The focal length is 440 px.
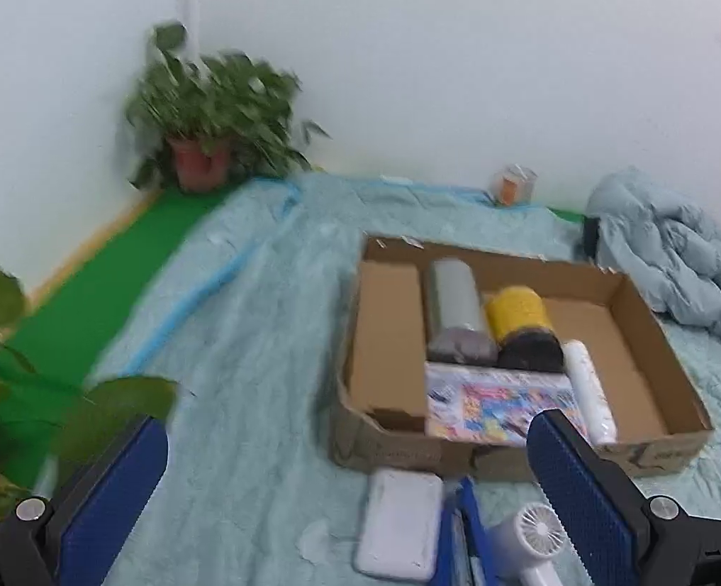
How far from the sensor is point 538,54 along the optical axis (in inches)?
39.91

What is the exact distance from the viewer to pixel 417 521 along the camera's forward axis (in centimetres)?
38.6

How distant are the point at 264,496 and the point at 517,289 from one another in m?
0.443

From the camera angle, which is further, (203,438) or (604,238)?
(604,238)

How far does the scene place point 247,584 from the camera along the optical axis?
32.6 cm

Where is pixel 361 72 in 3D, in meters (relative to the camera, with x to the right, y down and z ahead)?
(0.008, -0.592, 1.069)

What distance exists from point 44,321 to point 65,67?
480mm

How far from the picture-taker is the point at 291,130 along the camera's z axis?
3.808ft

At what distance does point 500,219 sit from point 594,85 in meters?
0.529

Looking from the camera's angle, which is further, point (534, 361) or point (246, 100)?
point (246, 100)

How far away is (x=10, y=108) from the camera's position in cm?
50.4

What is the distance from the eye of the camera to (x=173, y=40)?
2.947 feet

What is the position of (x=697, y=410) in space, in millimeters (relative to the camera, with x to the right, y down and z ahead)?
(471, 165, 456)

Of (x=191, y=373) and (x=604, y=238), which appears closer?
(x=191, y=373)

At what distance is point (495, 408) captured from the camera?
1.615ft

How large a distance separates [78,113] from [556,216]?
122.8cm

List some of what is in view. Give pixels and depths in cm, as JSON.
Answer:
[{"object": "cardboard box", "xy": [657, 334], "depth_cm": 59.4}, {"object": "small orange cup", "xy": [515, 185], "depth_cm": 114.1}, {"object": "white flat case", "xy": [398, 526], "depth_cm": 38.2}, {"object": "crumpled pale blue jacket", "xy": [678, 256], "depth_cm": 75.1}, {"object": "green mat", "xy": [97, 306], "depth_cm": 67.1}, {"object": "colourful flat box", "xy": [494, 405], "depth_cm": 49.6}]

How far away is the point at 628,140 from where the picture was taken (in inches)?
44.11
